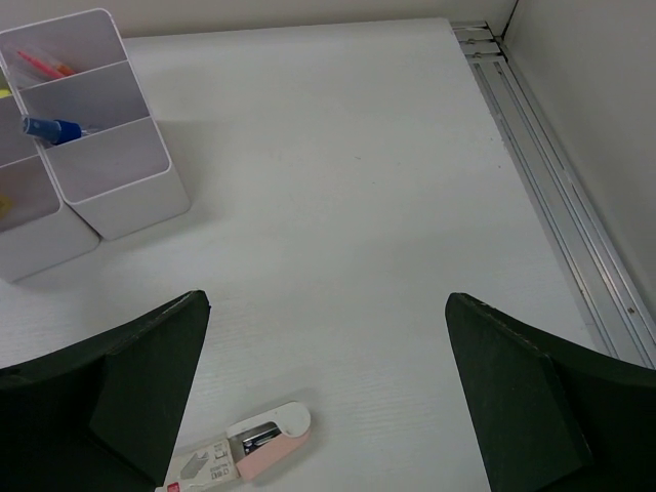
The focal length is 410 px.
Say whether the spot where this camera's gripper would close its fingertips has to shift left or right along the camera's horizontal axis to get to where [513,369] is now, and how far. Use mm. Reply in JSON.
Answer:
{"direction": "right", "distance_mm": 45}

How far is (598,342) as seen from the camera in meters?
0.391

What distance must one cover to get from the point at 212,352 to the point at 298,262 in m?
0.114

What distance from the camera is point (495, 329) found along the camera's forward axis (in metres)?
0.104

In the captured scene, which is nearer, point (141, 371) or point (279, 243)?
point (141, 371)

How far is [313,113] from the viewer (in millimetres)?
485

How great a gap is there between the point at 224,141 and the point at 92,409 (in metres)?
0.415

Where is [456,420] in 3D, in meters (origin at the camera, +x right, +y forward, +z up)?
(0.111, 0.337, -0.148)

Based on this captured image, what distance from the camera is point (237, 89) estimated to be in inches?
19.60

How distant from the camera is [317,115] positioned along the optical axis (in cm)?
48.4

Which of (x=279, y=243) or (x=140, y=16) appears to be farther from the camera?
(x=140, y=16)

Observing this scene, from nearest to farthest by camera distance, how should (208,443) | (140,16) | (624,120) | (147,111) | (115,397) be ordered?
(115,397), (208,443), (147,111), (624,120), (140,16)

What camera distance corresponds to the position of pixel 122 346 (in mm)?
92

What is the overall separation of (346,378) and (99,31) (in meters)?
0.385

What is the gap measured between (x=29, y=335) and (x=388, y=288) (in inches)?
12.89

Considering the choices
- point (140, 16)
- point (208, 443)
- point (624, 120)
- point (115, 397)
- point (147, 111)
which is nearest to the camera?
point (115, 397)

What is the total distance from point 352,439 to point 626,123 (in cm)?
44.1

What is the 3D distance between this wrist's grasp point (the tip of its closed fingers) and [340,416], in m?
0.222

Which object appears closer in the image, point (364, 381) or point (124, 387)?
point (124, 387)

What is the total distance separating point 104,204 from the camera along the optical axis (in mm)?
352

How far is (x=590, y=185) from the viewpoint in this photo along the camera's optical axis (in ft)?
1.602

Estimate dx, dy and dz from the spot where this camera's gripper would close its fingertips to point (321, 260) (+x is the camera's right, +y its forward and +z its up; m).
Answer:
(-0.003, 0.249, 0.005)

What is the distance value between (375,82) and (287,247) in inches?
10.16

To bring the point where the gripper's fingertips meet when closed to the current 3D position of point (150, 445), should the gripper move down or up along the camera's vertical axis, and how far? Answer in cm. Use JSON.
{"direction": "down", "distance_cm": 3.1}

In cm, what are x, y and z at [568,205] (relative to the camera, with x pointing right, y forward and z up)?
(28.6, 46.9, 4.6)

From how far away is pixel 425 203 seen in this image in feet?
1.427

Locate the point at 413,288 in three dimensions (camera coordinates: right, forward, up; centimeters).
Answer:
(8.6, 38.9, -4.3)
